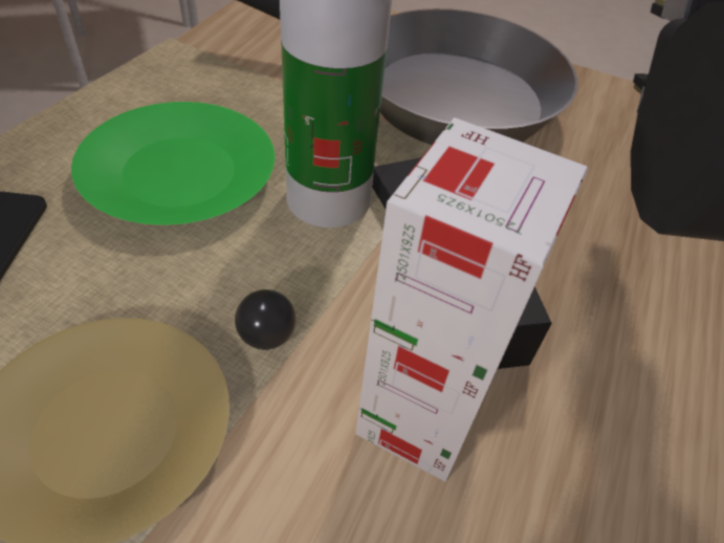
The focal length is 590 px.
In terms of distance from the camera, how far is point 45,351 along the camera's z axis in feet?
1.297

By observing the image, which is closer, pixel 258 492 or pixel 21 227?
pixel 258 492

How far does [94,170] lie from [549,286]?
402 mm

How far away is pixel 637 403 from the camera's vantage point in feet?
1.372

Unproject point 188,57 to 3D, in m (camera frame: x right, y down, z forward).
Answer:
(-0.196, -0.242, 0.679)

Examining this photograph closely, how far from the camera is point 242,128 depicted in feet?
1.880

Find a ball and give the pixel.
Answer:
(265, 319)

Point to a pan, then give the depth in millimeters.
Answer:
[457, 69], 698 millimeters

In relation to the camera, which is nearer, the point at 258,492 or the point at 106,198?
the point at 258,492

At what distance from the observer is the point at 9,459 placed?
35.3 centimetres

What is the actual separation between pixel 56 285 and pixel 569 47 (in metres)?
2.470

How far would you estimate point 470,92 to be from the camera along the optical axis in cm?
66.7

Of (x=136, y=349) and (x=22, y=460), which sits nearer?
(x=22, y=460)

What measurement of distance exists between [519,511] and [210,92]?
0.506 meters

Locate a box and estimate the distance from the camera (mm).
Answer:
(456,285), 247 mm

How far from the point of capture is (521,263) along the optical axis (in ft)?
0.726

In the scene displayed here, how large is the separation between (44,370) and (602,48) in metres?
2.611

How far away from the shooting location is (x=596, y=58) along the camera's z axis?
7.920 feet

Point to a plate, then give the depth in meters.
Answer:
(173, 163), 0.549 meters

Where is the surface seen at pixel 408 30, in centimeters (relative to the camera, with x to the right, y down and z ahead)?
(5.5, -28.3, 70.1)

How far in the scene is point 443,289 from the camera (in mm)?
252
